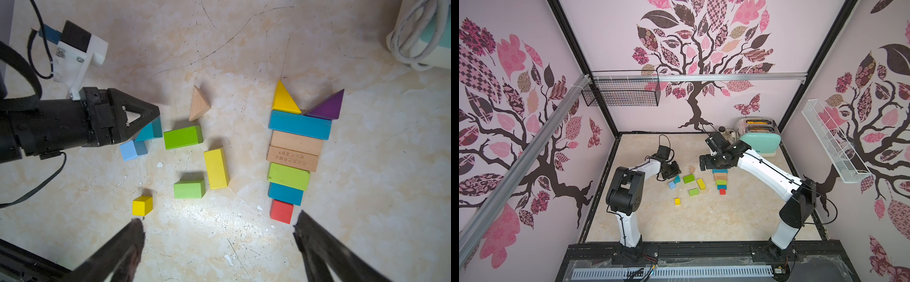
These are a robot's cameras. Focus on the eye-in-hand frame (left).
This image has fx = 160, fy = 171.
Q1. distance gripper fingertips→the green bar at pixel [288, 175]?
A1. 19.2 cm

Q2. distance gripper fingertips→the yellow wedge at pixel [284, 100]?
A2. 20.3 cm

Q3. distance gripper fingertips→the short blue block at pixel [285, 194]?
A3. 19.5 cm

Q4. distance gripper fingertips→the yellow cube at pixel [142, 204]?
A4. 25.0 cm

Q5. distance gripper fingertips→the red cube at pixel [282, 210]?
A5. 19.8 cm

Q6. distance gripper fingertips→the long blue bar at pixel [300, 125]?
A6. 21.1 cm

